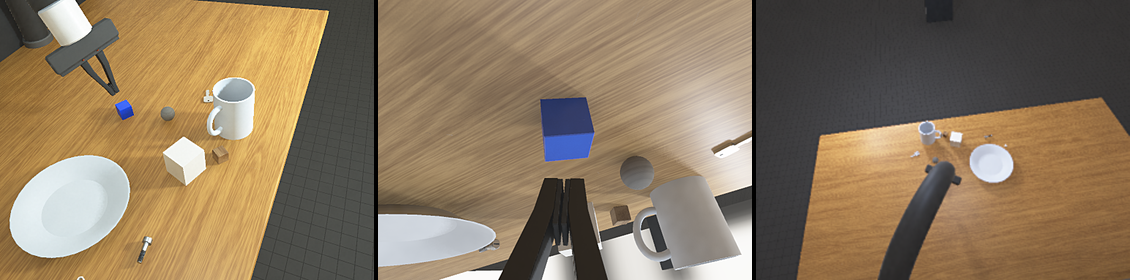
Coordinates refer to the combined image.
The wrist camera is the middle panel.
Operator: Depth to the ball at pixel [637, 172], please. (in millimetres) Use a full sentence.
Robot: The range from the camera to the ball at pixel [637, 172] is 203 mm.
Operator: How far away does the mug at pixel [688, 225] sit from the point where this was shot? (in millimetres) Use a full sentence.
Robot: From the viewpoint of this photo, the mug at pixel [688, 225] is 264 mm away.
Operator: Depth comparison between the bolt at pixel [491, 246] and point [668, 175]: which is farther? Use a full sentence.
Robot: Depth comparison of the bolt at pixel [491, 246] and point [668, 175]: the farther is the bolt at pixel [491, 246].
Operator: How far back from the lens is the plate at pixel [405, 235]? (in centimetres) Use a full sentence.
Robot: Seen from the camera, the plate at pixel [405, 235] lies at a depth of 30.5 cm.
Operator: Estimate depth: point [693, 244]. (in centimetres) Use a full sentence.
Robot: In this image, the depth of point [693, 244] is roughly 25.4 cm.
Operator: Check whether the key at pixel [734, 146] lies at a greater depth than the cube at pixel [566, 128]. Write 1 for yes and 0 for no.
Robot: 1
